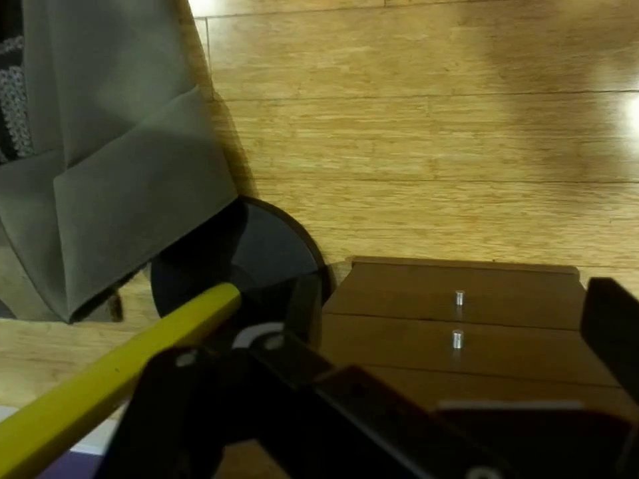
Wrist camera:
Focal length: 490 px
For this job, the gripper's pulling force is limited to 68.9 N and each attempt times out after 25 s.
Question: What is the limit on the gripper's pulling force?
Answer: The pulling force is limited to 68.9 N.

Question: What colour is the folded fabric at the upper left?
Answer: Grey

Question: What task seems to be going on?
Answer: The gripper seems to be reaching toward a small set of drawers, perhaps to open or close one.

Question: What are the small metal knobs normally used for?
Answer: Pulling drawers open

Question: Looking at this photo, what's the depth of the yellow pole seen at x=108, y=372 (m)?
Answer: The camera sees the yellow pole seen at x=108, y=372 at a depth of 0.587 meters.

